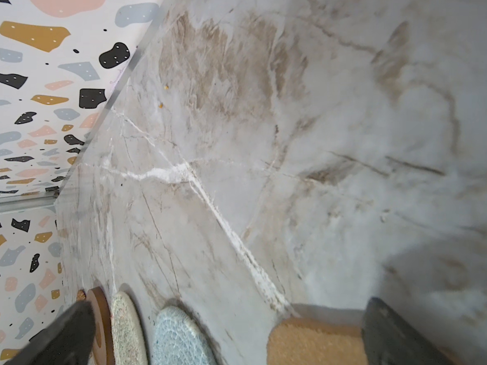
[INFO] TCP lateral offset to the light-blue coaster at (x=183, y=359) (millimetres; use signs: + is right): -31
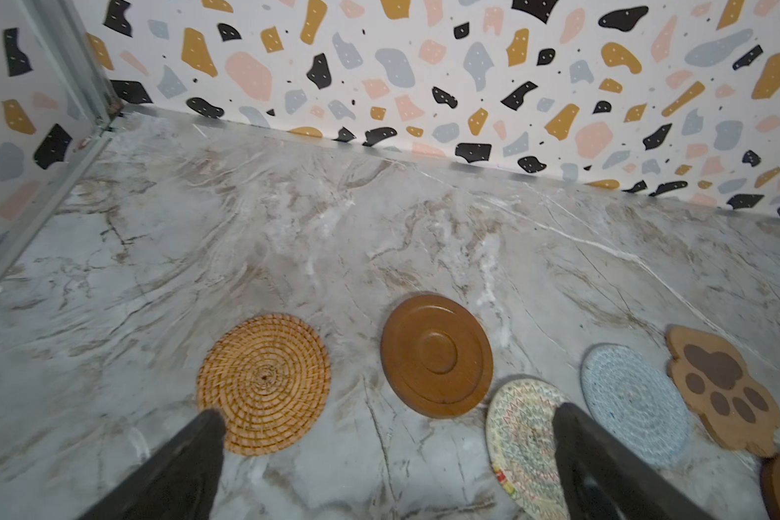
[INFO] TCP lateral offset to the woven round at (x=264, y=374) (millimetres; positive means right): -101
